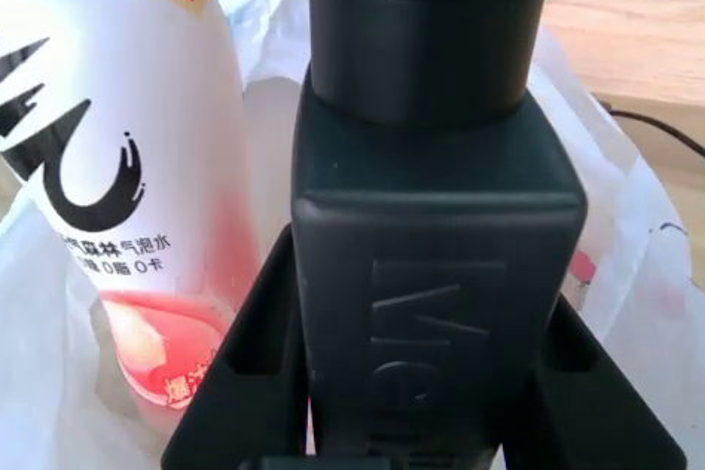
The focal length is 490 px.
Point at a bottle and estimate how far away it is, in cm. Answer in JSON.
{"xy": [95, 58], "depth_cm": 10.1}
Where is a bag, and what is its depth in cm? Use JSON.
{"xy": [12, 411], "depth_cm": 16.8}
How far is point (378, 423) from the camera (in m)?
0.08
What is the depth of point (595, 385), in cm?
7.7
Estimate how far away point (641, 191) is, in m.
0.18
